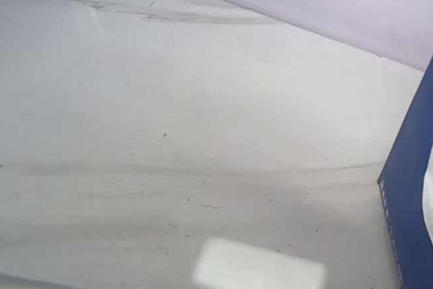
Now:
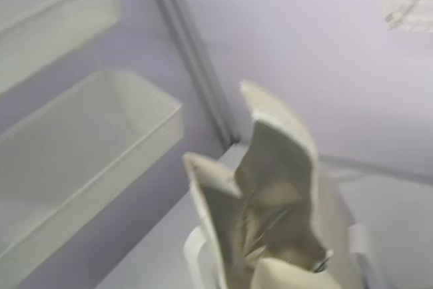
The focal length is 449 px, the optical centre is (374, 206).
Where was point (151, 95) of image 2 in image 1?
out of view
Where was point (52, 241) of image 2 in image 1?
out of view
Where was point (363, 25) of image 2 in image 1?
out of view
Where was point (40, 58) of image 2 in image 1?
out of view
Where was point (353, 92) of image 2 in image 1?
out of view
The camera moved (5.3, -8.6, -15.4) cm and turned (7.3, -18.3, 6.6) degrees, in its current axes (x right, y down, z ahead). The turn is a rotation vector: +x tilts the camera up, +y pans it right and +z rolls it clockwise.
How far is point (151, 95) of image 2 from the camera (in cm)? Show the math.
Match in image 1: out of view, so can't triangulate
Depth ~ 62.3 cm
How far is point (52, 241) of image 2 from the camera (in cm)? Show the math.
Match in image 1: out of view, so can't triangulate
Depth ~ 52.2 cm
